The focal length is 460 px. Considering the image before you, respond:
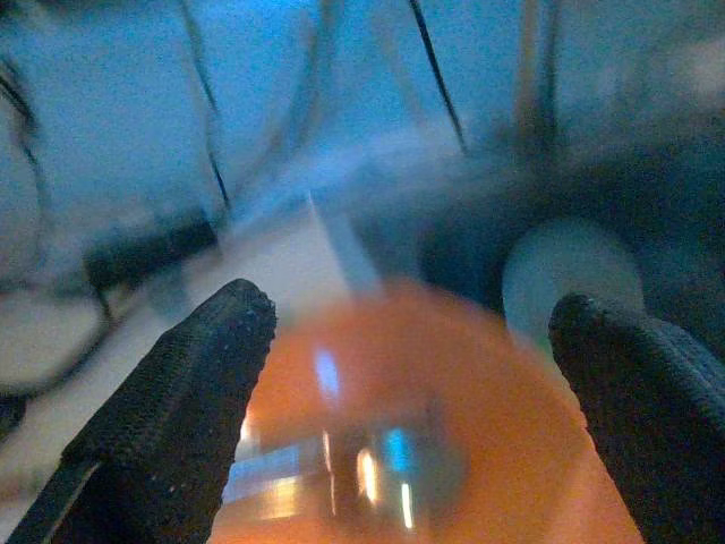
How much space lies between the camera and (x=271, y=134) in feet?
1.640

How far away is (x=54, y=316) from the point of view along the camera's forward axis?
0.413 meters

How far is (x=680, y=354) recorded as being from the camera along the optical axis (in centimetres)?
6.9

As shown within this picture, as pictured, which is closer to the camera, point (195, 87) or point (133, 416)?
point (133, 416)

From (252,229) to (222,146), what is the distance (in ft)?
0.307

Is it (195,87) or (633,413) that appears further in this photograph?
(195,87)

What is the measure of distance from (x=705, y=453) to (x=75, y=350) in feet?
1.412

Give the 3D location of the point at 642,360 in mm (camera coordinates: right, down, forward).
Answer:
(43, 14, 72)

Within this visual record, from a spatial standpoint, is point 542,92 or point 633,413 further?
point 542,92

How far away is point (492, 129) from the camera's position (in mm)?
583

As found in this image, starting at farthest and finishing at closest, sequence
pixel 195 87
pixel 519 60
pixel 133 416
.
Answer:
pixel 519 60 > pixel 195 87 > pixel 133 416

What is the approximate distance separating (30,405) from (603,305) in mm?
401

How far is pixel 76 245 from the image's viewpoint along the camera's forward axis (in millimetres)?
483

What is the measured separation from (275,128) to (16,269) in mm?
304

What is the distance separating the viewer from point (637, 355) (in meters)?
0.074

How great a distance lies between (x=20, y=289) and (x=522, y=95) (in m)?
0.594

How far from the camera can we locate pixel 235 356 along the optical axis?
8.3cm

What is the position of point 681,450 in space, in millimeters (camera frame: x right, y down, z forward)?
(44, 25, 64)

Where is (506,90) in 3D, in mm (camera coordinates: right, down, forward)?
(172, -227, 568)

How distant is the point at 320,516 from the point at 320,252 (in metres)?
0.276

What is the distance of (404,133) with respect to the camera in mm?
564

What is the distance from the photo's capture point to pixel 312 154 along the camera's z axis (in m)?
0.536

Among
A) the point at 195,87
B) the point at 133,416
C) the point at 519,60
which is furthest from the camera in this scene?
the point at 519,60
